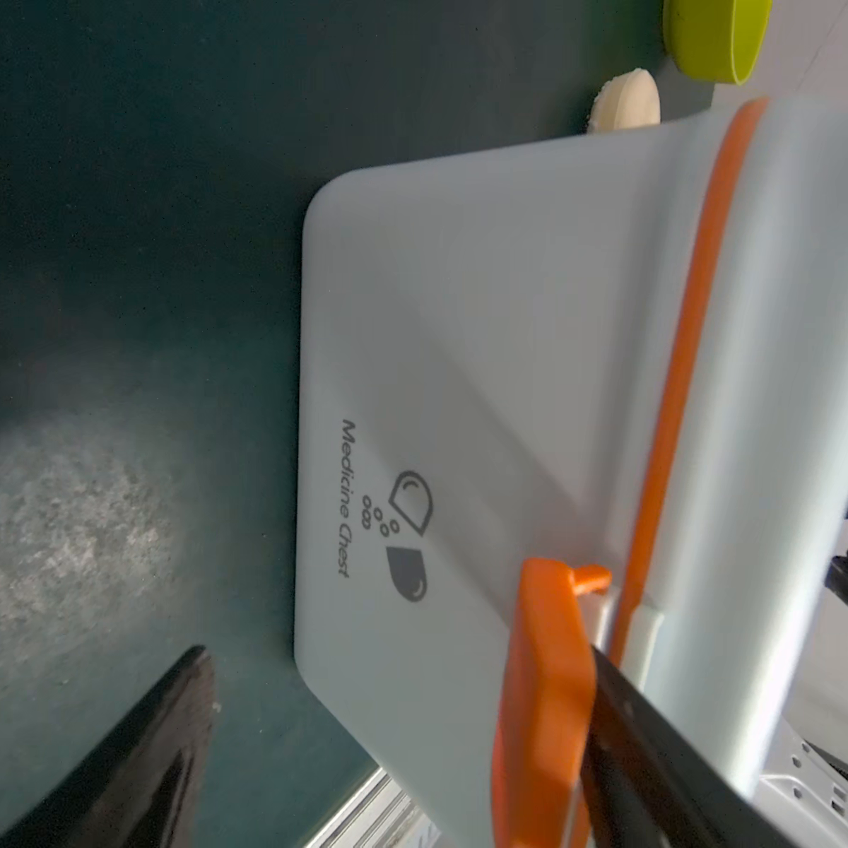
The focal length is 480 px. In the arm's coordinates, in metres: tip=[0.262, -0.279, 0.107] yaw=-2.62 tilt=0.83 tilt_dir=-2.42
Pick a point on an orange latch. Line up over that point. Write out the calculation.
Orange latch: pixel (540, 704)
Going straight down, the gripper lands at: (391, 680)
Gap right in the picture ≈ 0.006 m
Gap up in the picture ≈ 0.010 m (measured parallel to the ground, though from here the point appears below the landing spot)
Picture right, in the arm's axes = (cos(yaw), sin(yaw)) = (cos(-2.62), sin(-2.62)) = (-0.867, -0.498)
Picture up, in the arm's axes = (-sin(yaw), cos(yaw)) = (0.498, -0.867)
Move = gap right × picture right + gap up × picture up = 0.006 × (-0.867, -0.498) + 0.010 × (0.498, -0.867) = (0.000, -0.012) m
Target = tip + move = (0.262, -0.279) + (0.000, -0.012) = (0.262, -0.291) m
Length of the move = √(0.000² + (-0.012)²) = 0.012 m
Lined up already (within 0.02 m)? 0.012 < 0.02, so yes
